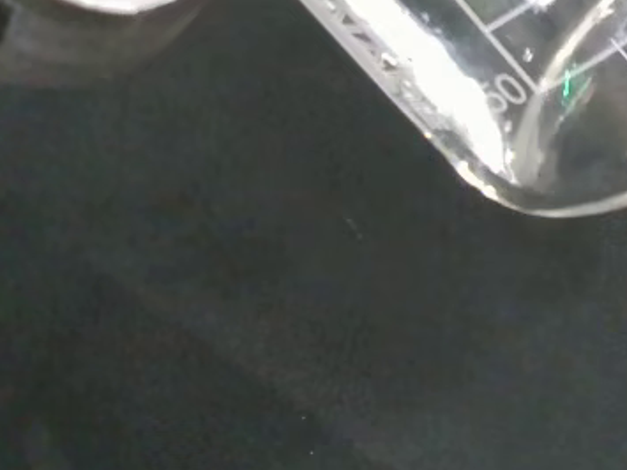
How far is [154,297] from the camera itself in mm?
249

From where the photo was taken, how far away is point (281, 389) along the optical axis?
25.8 cm

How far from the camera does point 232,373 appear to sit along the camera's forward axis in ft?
0.831

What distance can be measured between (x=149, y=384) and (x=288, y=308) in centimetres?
3.8

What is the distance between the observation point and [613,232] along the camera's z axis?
0.311m

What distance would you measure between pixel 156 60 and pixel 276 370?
0.079 meters

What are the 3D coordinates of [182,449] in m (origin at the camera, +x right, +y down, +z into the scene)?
(-0.029, 0.047, 0.245)

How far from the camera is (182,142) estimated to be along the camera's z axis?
0.259 metres

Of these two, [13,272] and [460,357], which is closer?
[13,272]

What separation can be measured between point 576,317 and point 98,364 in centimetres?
13.3

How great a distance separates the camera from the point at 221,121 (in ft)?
0.868

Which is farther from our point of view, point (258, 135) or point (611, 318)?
point (611, 318)

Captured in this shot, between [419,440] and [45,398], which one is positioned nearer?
[45,398]

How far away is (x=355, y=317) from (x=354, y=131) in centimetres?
4.9

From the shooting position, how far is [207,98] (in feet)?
0.866

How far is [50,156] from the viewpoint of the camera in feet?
0.803

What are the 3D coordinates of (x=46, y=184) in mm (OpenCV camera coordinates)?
(-59, -11, 243)

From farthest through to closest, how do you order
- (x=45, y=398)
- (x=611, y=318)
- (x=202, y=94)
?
1. (x=611, y=318)
2. (x=202, y=94)
3. (x=45, y=398)

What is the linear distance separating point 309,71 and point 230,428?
92mm

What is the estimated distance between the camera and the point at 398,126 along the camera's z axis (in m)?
0.285

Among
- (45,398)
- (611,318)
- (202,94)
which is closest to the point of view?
(45,398)

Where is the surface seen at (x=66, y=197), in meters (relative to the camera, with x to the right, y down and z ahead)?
(-0.055, -0.009, 0.245)
